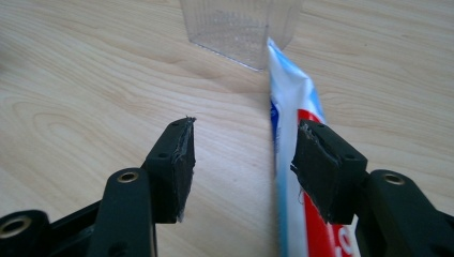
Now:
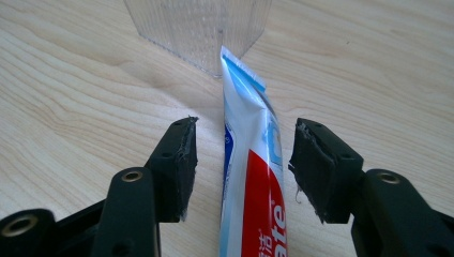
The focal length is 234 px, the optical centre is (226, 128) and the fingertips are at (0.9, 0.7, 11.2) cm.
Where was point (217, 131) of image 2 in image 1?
[263, 109]
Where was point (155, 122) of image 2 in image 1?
[209, 103]
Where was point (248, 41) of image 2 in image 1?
[282, 44]
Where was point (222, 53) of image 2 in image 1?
[268, 42]
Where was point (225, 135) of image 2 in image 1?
[271, 109]
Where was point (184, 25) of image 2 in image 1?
[229, 33]
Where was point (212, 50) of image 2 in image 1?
[252, 51]
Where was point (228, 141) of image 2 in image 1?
[274, 114]
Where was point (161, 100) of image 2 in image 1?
[212, 87]
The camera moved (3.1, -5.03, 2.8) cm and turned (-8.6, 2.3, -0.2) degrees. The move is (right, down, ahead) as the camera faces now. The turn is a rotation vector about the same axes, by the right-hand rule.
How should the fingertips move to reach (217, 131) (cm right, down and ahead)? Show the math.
Match in image 1: (263, 109)
Lens distortion: small
Corrected for the turn = (263, 109) rotated by (8.6, -2.3, 0.2) degrees = (254, 73)
Parallax in y = 73 − 131 = -58 px
Pixels from centre = 73 − 128 = -55 px
Depth = (focal length × move down − pixels from centre × move ahead) ÷ parallax = (234 × (-5.03) − (-55) × 2.8) ÷ (-58) = (-1177.02 − (-154)) ÷ (-58) = -1023.02 ÷ (-58) = 17.6 cm
Right of the camera = (x − centre x) × depth ÷ focal length = (217 − 226) × 17.6 ÷ 234 = -0.7 cm
Down from the camera = (y − centre y) × depth ÷ focal length = (131 − 128) × 17.6 ÷ 234 = 0.2 cm
From the fingertips = (right, down, depth) − fingertips = (-0.7, 0.2, 17.6) − (0.9, 0.7, 11.2) = (-1.6, -0.5, 6.4) cm
Between the fingers? no
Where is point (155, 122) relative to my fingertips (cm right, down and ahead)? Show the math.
Match in image 1: (209, 103)
Lens distortion: small
Corrected for the turn = (209, 103) rotated by (8.6, -2.3, 0.2) degrees = (199, 66)
Parallax in y = 66 − 122 = -56 px
Pixels from centre = 66 − 128 = -62 px
Depth = (focal length × move down − pixels from centre × move ahead) ÷ parallax = (234 × (-5.03) − (-62) × 2.8) ÷ (-56) = (-1177.02 − (-173.6)) ÷ (-56) = -1003.42 ÷ (-56) = 17.9 cm
Right of the camera = (x − centre x) × depth ÷ focal length = (155 − 226) × 17.9 ÷ 234 = -5.4 cm
Down from the camera = (y − centre y) × depth ÷ focal length = (122 − 128) × 17.9 ÷ 234 = -0.5 cm
From the fingertips = (right, down, depth) − fingertips = (-5.4, -0.5, 17.9) − (0.9, 0.7, 11.2) = (-6.3, -1.2, 6.7) cm
Between the fingers? no
